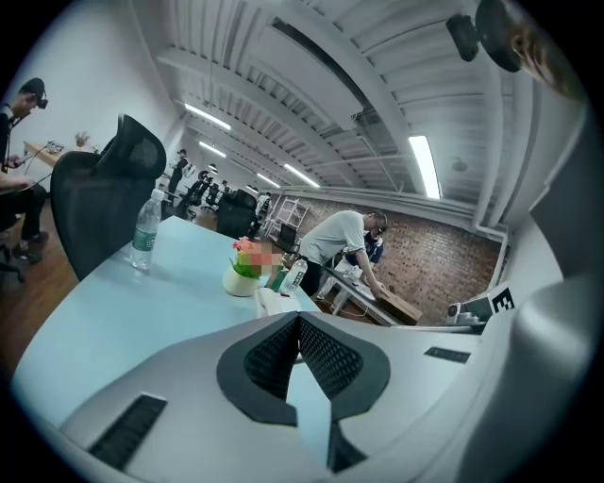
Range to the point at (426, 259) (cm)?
219.2 centimeters

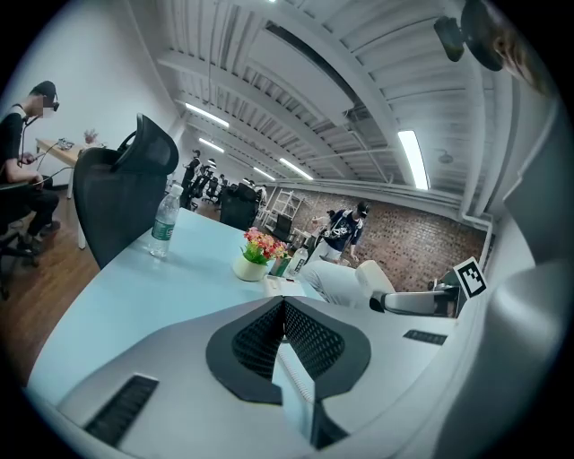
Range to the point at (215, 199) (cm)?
489.1 centimeters

